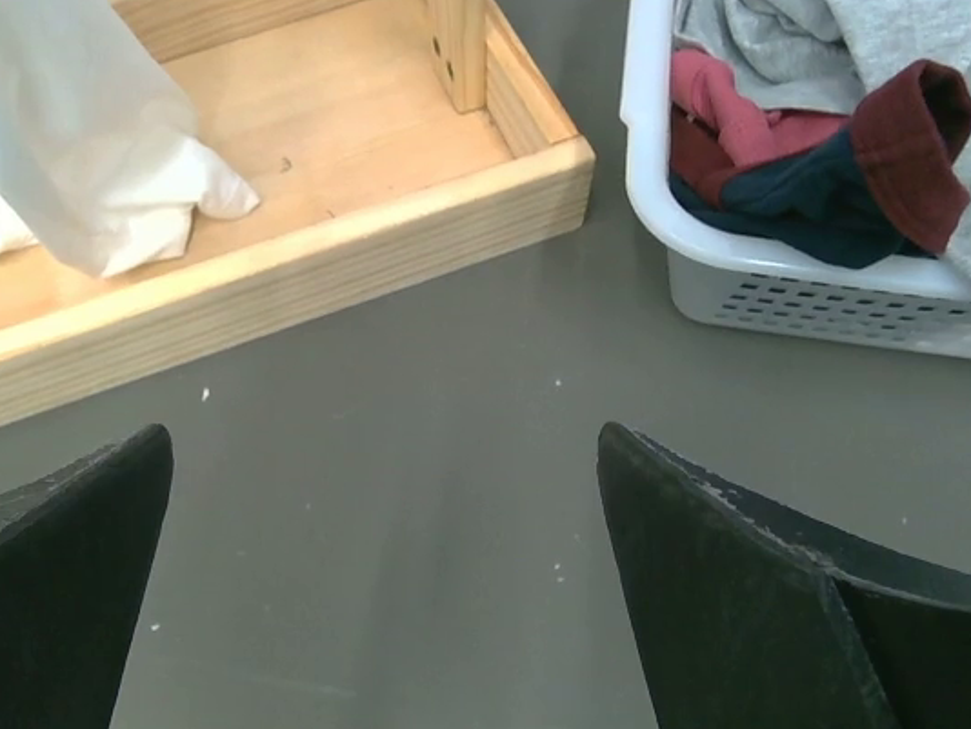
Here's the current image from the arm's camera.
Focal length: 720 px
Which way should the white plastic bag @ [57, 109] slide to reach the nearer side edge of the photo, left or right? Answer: left
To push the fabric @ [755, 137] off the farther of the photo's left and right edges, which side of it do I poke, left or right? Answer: right
